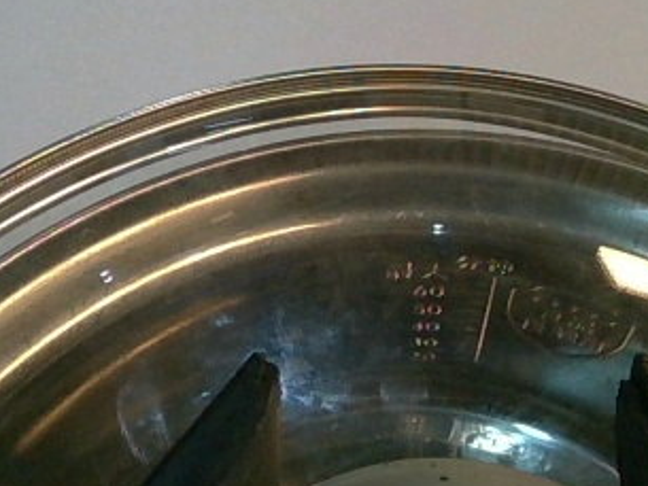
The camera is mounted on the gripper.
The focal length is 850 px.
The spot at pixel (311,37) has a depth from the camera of 0.40 meters.
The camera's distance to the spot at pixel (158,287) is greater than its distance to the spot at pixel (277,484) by 0.08 meters.
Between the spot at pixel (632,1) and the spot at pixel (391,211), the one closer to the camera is the spot at pixel (391,211).
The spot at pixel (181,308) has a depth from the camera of 0.17 meters.
